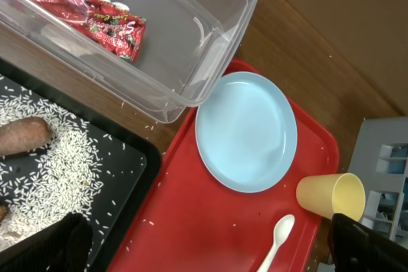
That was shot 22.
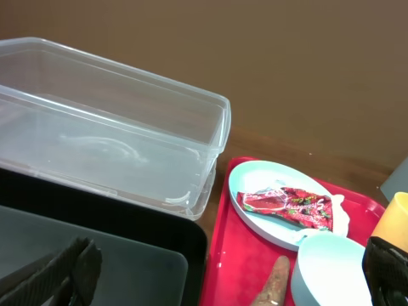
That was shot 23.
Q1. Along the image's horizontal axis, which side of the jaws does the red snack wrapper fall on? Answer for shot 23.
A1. Right

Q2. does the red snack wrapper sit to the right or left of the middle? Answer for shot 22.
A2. Left

